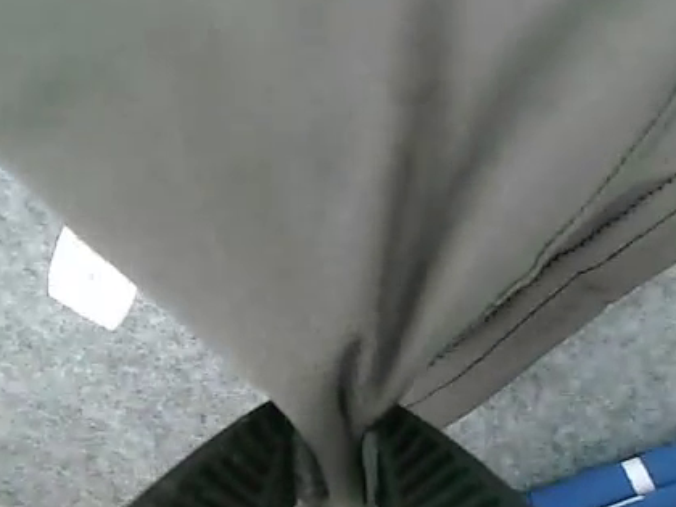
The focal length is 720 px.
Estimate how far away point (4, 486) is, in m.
0.211
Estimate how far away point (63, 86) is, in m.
0.151
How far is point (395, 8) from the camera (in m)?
0.141
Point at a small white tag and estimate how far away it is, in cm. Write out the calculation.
Location: (82, 282)
Edge pixels: (54, 257), (125, 318)
Span in the image = √((125 − 54)² + (318 − 257)²) = 94 px
Physical span ≈ 2.2 cm
Depth = focal length × physical span ÷ span in the image = 720 × 2.2 ÷ 94 = 16.9 cm
